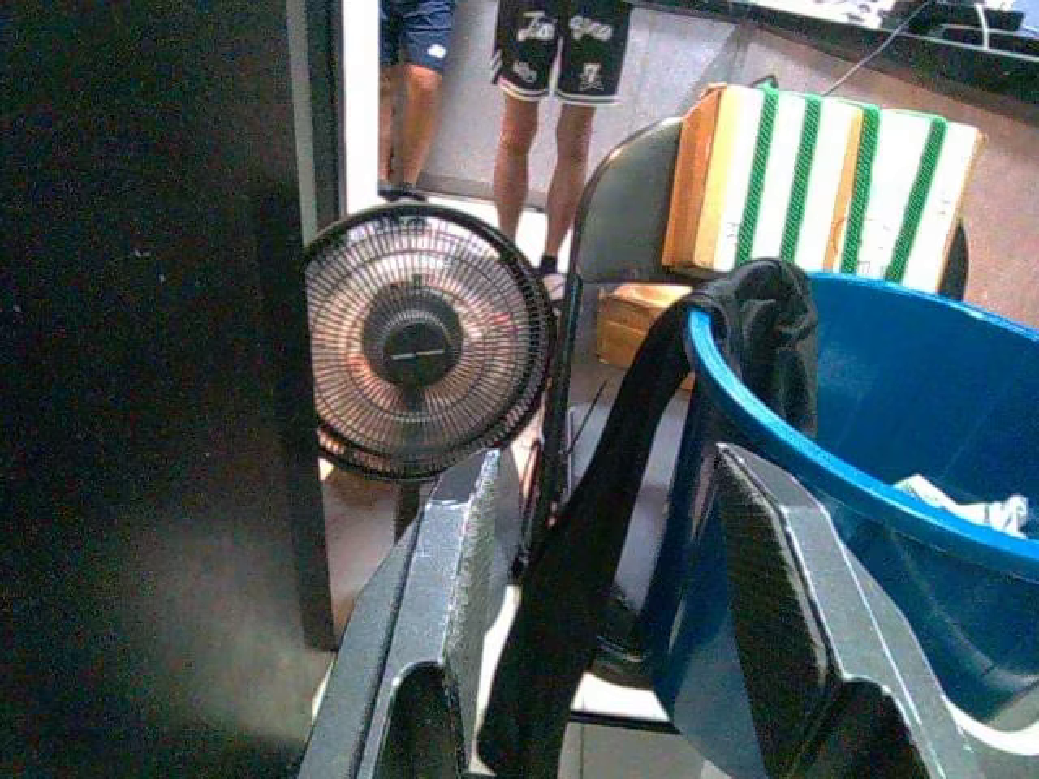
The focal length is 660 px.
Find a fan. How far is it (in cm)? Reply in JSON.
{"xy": [431, 312], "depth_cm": 71.7}
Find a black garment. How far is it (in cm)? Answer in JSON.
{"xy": [763, 309], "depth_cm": 43.6}
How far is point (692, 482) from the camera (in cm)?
40.1
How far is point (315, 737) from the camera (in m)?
0.07
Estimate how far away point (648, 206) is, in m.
0.64
